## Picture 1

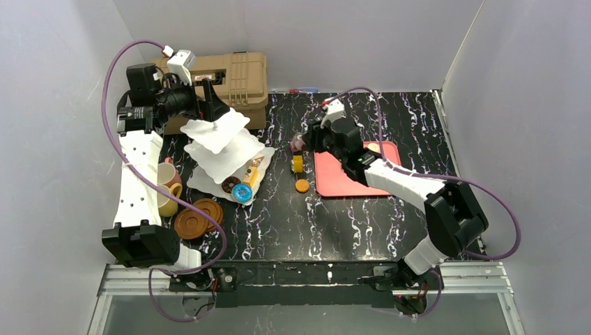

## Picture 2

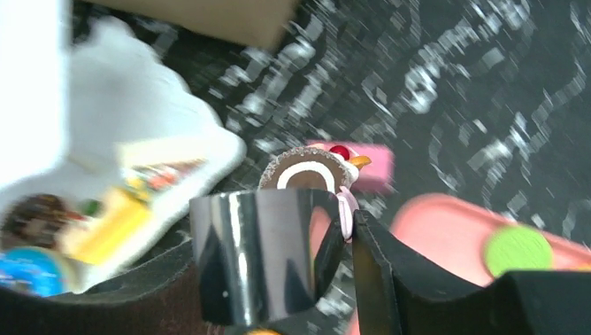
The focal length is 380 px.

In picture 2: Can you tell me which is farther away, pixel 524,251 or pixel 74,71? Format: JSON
{"value": "pixel 74,71"}
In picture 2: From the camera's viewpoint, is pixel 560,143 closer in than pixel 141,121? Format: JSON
{"value": true}
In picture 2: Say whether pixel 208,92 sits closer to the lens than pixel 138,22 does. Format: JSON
{"value": true}
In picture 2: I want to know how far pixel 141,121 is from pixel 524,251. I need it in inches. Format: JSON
{"value_in": 14.4}
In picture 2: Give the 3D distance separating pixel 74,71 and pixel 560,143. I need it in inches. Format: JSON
{"value_in": 19.6}
